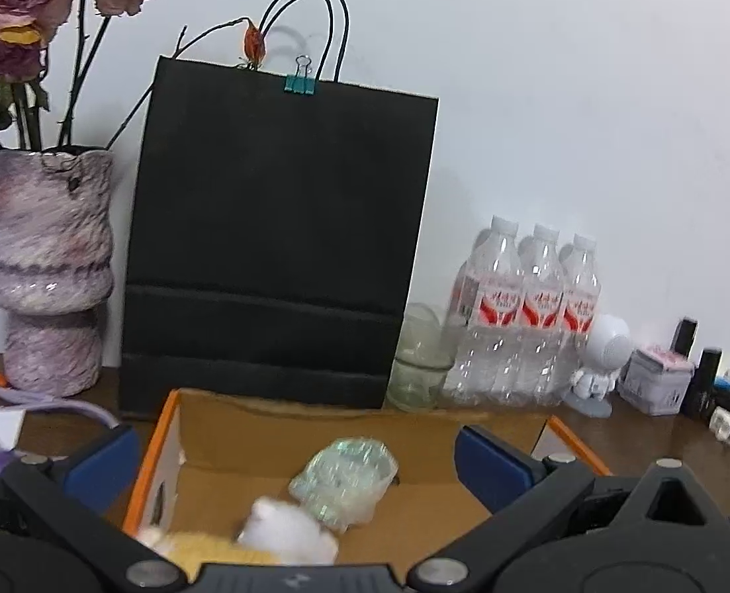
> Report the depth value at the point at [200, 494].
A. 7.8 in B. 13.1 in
B
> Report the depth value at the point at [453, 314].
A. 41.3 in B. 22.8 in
B
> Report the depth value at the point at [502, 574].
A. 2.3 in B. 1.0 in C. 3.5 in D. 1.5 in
A
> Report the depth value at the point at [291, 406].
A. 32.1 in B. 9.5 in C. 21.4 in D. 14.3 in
D
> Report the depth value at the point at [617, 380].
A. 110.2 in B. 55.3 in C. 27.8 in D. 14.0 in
C
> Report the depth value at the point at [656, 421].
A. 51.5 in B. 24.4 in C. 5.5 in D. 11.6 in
B
